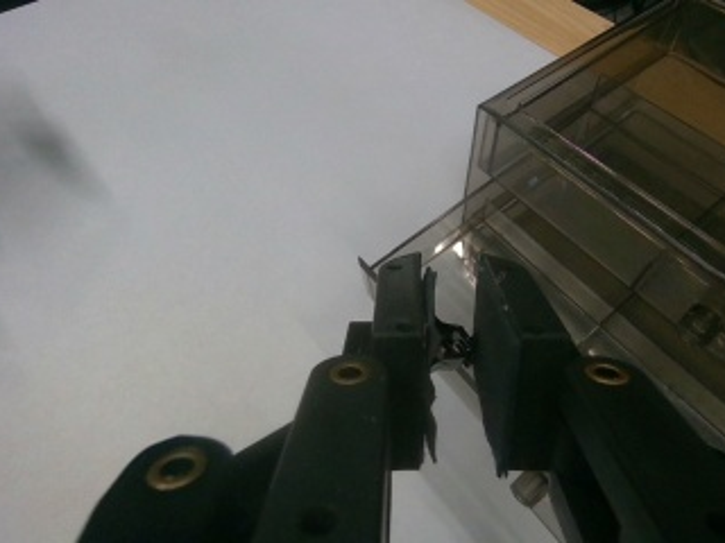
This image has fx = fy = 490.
In this picture, how far from the camera is point (393, 139)? Say it as you would aloud.
Three hundred nineteen millimetres
Camera-to-point (277, 168) range? Say it as you would aloud.
Three hundred thirteen millimetres
Say which is more distant from the camera: point (10, 66) or point (508, 442).
Point (10, 66)
the camera and point (436, 243) more than 100 millimetres apart? Return a boolean.
True
From this vantage point, how far off is point (442, 408)? Say it as you would aloud.
Two hundred twenty-six millimetres
What distance is point (80, 335) from the camera at? Say it as you would aloud.
Two hundred sixty-one millimetres
How far apart, point to point, are point (436, 243) and point (277, 168)? Say it as you would aloud.
One hundred forty-two millimetres
Work out how far point (393, 139) is from point (508, 442). Say it as you would aloud.
Two hundred sixty-six millimetres
